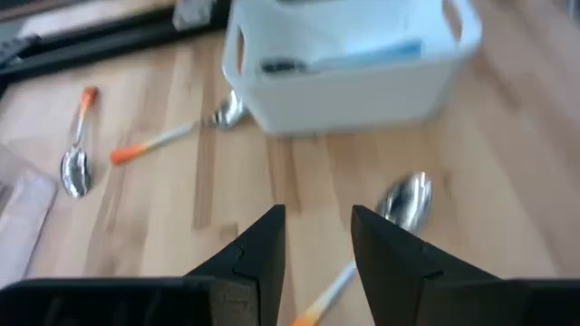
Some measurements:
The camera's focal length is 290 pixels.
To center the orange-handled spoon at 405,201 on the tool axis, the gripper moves 7.3 centimeters to the right and 4.4 centimeters down.
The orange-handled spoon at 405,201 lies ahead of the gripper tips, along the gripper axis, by 9.9 centimeters.
